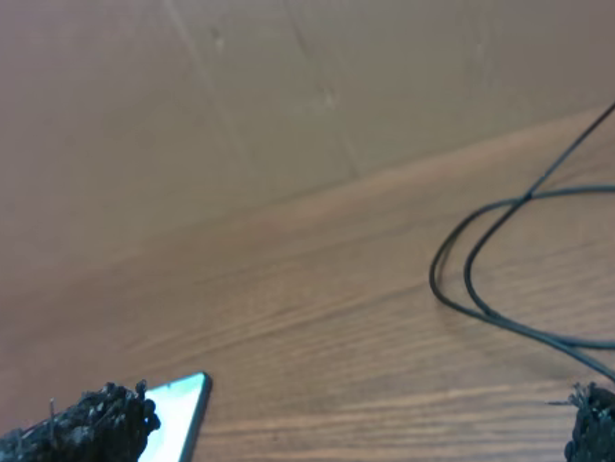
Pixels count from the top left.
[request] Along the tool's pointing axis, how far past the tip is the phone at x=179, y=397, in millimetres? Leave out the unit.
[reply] 203
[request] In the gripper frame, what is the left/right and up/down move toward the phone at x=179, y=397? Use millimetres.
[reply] left: 150, down: 189
